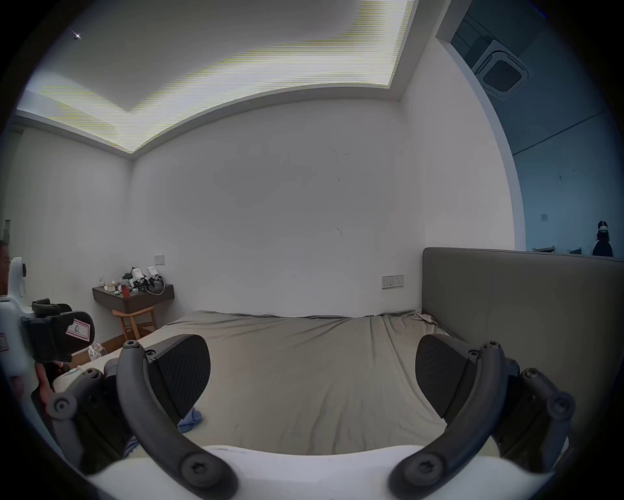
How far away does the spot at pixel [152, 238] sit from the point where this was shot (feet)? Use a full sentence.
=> From where the picture was taken, the spot at pixel [152, 238] is about 4.9 feet away.
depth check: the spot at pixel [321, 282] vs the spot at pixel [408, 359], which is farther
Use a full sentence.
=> As for the spot at pixel [321, 282] and the spot at pixel [408, 359], the farther away is the spot at pixel [321, 282].
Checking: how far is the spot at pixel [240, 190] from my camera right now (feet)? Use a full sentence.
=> The camera is separated from the spot at pixel [240, 190] by 4.5 feet.
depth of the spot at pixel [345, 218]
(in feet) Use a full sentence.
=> Measured from the camera, the spot at pixel [345, 218] is 4.3 feet away.
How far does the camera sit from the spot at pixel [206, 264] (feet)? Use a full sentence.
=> The camera sees the spot at pixel [206, 264] at a depth of 4.7 feet.
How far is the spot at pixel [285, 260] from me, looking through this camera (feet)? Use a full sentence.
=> Relative to the camera, the spot at pixel [285, 260] sits at a depth of 4.5 feet.
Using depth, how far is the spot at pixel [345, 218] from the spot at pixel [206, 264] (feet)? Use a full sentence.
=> The segment joining the spot at pixel [345, 218] and the spot at pixel [206, 264] has a length of 4.0 feet.
